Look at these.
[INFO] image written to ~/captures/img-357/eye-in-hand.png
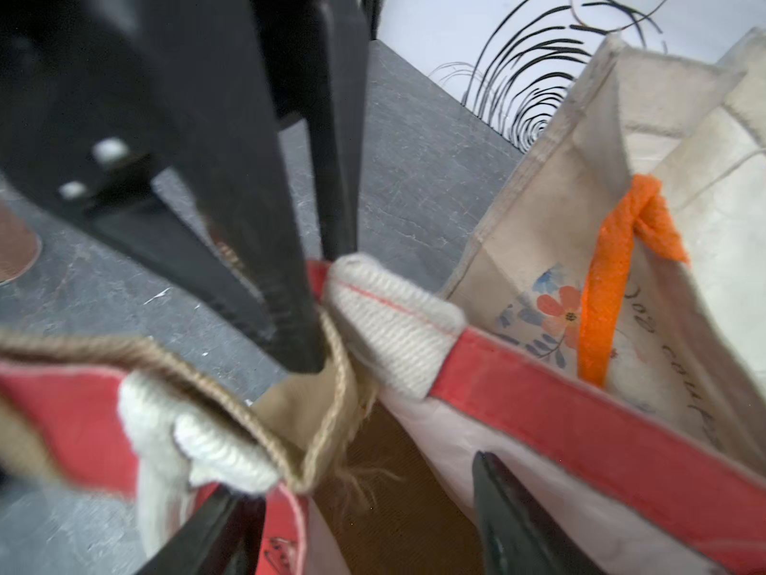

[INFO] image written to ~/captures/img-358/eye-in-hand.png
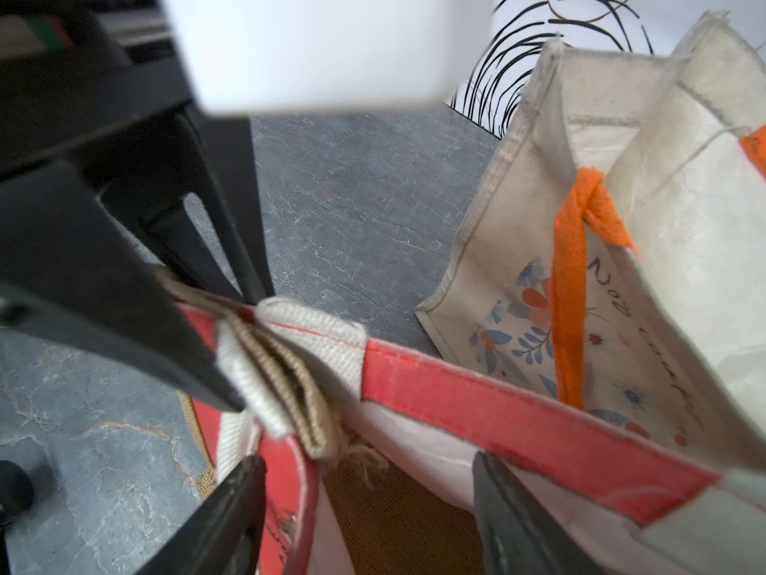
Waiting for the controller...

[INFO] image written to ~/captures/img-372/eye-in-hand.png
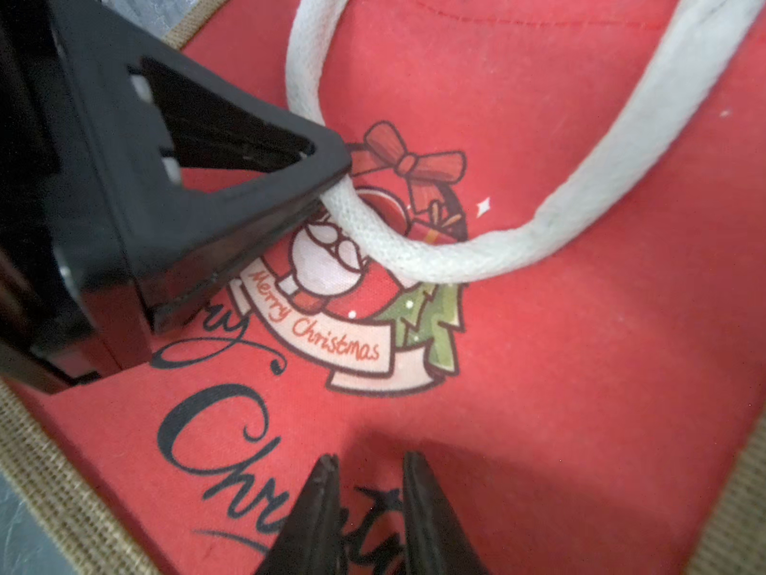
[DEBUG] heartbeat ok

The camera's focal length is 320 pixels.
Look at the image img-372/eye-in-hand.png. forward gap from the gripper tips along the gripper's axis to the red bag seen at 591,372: 0.007 metres
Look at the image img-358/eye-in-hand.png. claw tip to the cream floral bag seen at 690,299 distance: 0.239 metres
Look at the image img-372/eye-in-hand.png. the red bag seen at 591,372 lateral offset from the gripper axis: 0.060 metres to the right
